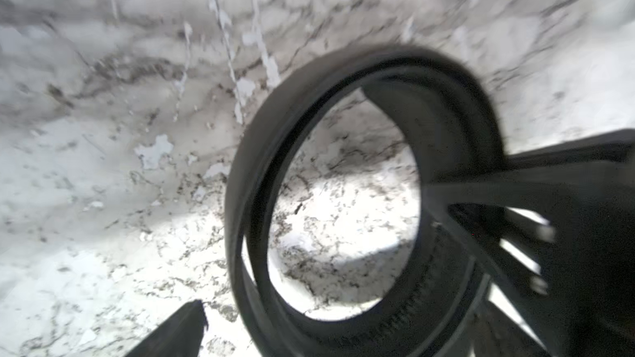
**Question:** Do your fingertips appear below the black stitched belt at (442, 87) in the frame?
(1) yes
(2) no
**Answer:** 1

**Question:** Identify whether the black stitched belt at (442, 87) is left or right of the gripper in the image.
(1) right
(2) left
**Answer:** 1

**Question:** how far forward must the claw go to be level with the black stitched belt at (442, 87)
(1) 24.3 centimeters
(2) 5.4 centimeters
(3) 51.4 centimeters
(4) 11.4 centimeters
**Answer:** 2

